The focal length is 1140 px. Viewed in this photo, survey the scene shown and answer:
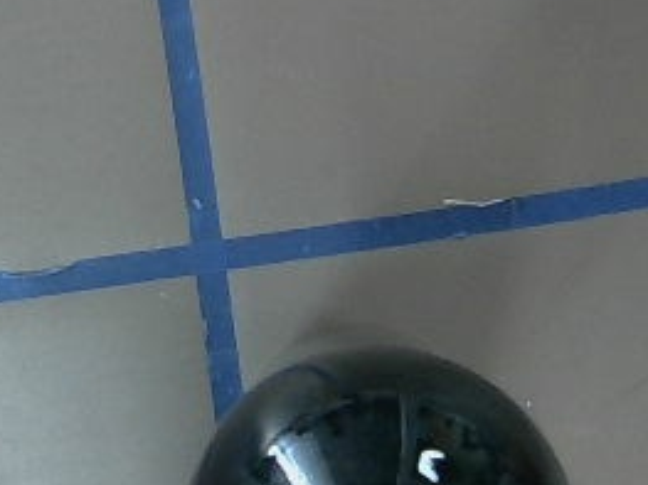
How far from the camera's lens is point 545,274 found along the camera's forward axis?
368mm

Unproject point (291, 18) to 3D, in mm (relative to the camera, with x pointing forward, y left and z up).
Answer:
(360, 10, 71)

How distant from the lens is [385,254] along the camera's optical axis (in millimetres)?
365

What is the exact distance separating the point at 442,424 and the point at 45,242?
0.193 metres

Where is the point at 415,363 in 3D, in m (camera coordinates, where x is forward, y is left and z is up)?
(0.216, -0.017, -0.023)

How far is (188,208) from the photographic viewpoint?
361mm

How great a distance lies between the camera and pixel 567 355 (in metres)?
0.369

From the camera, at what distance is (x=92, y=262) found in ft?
1.179

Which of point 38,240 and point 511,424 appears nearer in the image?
point 511,424

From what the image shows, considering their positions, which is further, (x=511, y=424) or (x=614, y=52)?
(x=614, y=52)

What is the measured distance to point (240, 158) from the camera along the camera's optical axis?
0.361 m

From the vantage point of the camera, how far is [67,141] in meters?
0.358

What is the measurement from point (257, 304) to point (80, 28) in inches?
4.06

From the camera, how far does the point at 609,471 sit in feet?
1.220

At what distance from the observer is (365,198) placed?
36.4 centimetres

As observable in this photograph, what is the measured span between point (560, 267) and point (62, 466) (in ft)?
0.564

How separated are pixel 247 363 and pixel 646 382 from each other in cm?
13.0

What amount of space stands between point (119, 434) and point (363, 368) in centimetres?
16.9

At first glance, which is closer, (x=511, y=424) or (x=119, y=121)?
(x=511, y=424)

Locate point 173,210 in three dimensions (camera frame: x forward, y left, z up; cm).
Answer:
(36.0, 4.8, 1.0)
